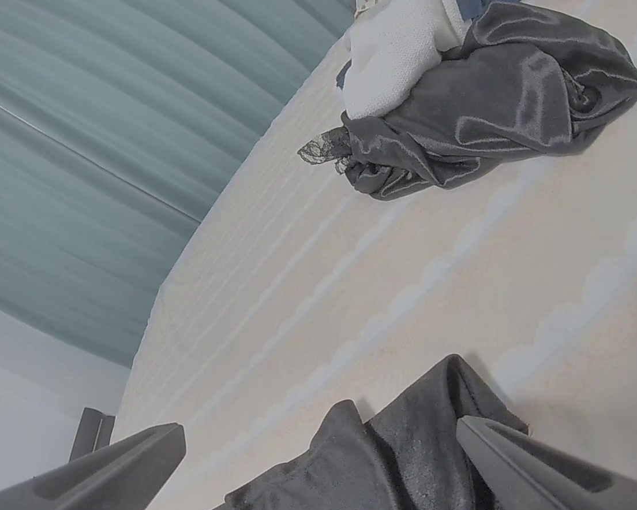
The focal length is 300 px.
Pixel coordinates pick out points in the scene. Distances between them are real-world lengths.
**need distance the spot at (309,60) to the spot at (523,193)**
They're about 1.445 m apart.

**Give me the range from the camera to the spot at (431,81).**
Estimated at 0.205 m.

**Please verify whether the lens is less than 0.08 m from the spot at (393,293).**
no

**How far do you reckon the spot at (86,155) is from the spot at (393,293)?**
About 1.798 m apart.

